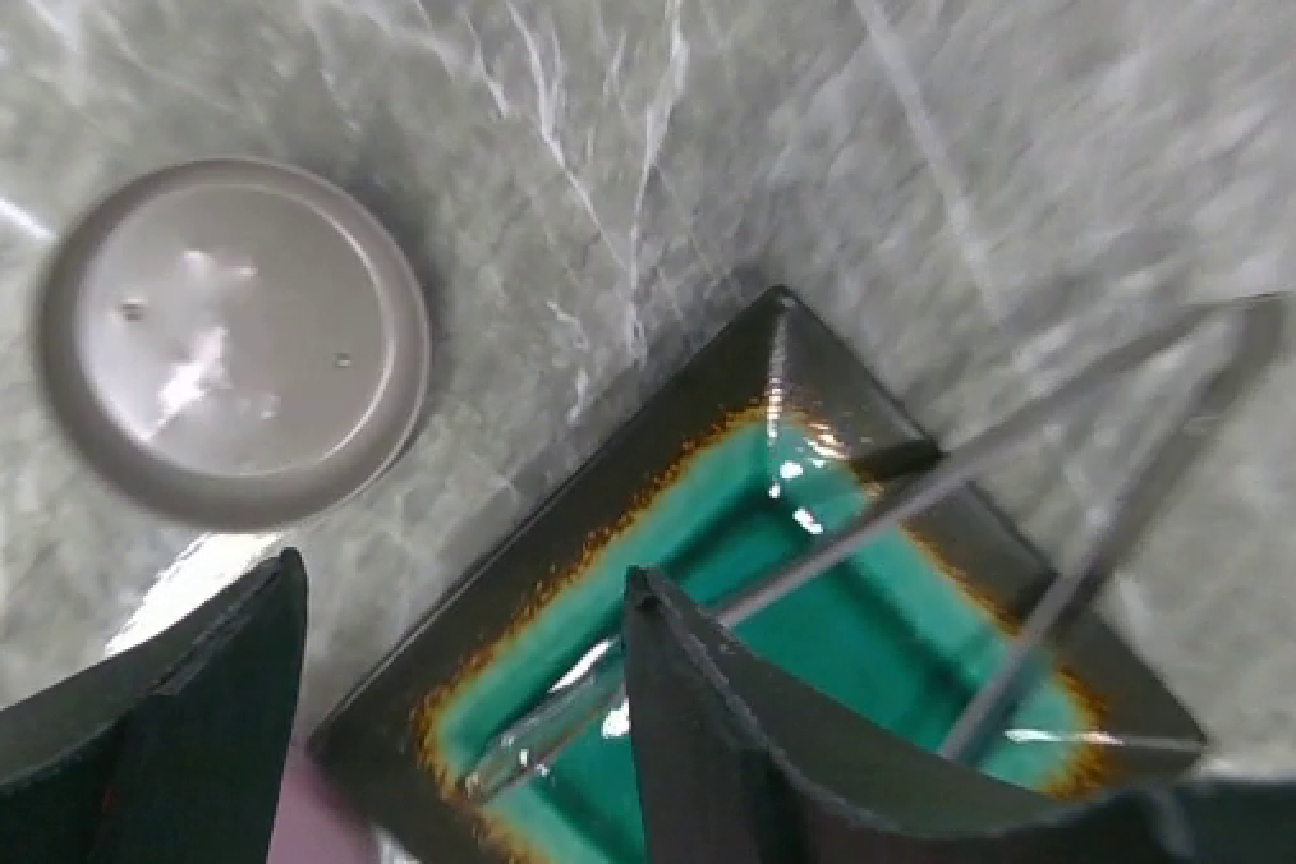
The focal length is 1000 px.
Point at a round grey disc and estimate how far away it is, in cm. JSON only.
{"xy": [233, 338], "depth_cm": 31.7}
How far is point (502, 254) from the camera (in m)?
0.317
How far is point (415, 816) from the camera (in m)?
0.314
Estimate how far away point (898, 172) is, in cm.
31.5
